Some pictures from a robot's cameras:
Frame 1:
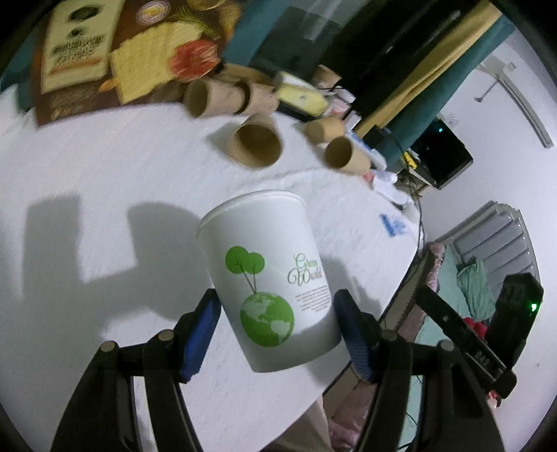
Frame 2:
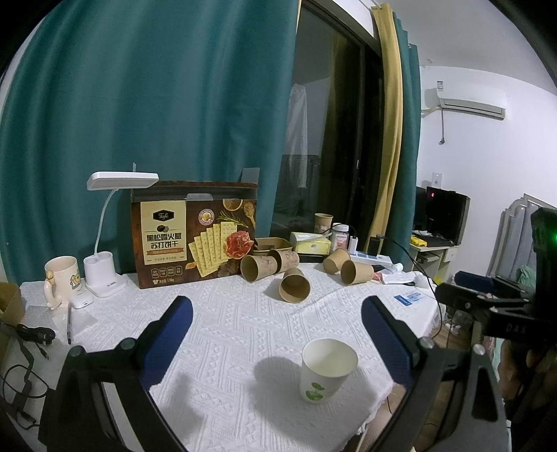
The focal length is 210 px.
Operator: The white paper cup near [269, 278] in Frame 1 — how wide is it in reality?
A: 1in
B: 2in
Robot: B
